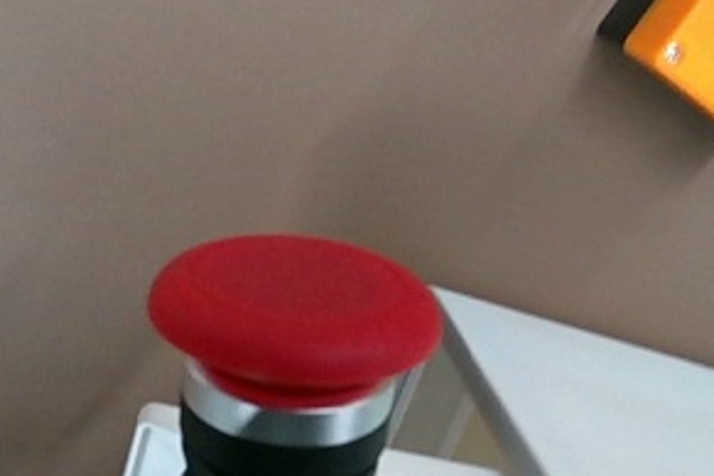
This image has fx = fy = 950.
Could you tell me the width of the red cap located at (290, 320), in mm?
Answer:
38
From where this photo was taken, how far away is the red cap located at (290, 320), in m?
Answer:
0.123
